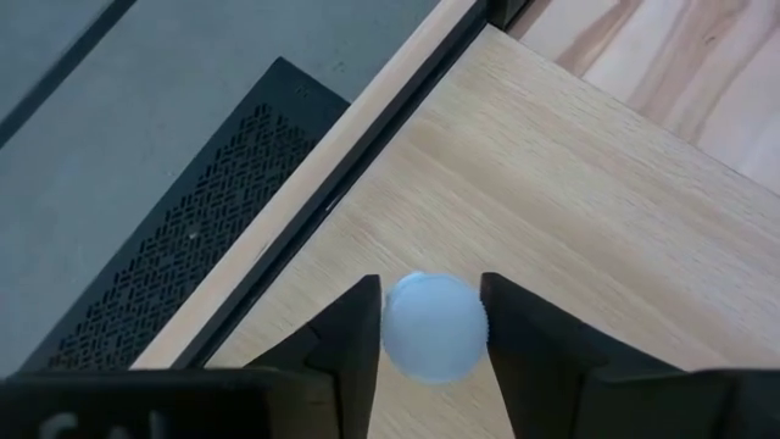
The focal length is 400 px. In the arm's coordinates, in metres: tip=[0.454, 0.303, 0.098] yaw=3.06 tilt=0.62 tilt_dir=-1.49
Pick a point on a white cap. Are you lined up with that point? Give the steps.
White cap: pixel (435, 328)
Where the gripper would land if lowered straight down: (430, 292)
Gap right in the picture ~ 0.002 m
Gap up in the picture ~ -0.010 m
Picture right, in the arm's axes = (cos(yaw), sin(yaw)) = (cos(3.06), sin(3.06)) = (-0.997, 0.082)
Picture up, in the arm's axes = (-sin(yaw), cos(yaw)) = (-0.082, -0.997)
Move = gap right * picture right + gap up * picture up = 0.002 * (-0.997, 0.082) + (-0.010) * (-0.082, -0.997) = (-0.001, 0.010) m
Goal = tip + move = (0.454, 0.303) + (-0.001, 0.010) = (0.453, 0.313) m
Length of the move = sqrt((-0.001)**2 + 0.010**2) = 0.010 m
Lined up (within 0.02 m)? 0.010 < 0.02, so yes
